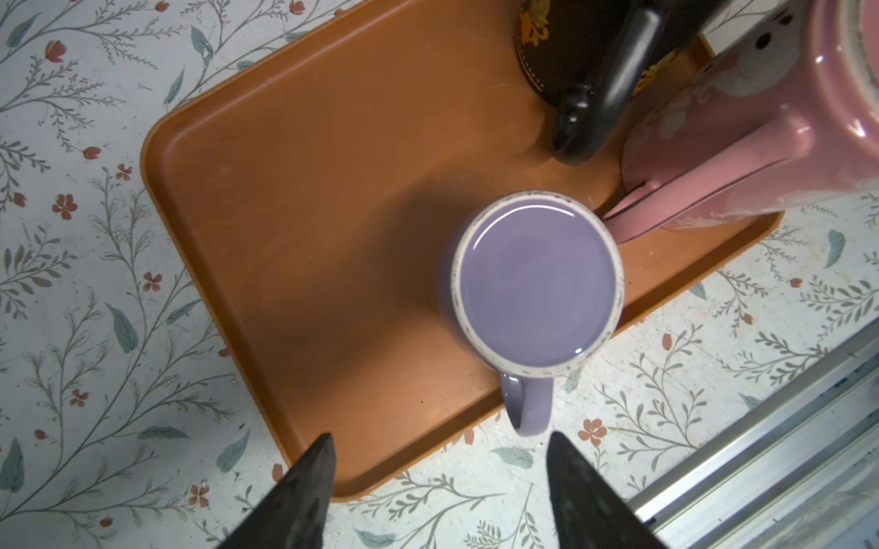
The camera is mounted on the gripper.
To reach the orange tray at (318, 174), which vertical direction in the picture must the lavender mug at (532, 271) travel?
up
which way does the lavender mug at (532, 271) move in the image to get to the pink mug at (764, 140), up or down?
up
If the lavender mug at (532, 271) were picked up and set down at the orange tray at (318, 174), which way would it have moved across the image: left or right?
left
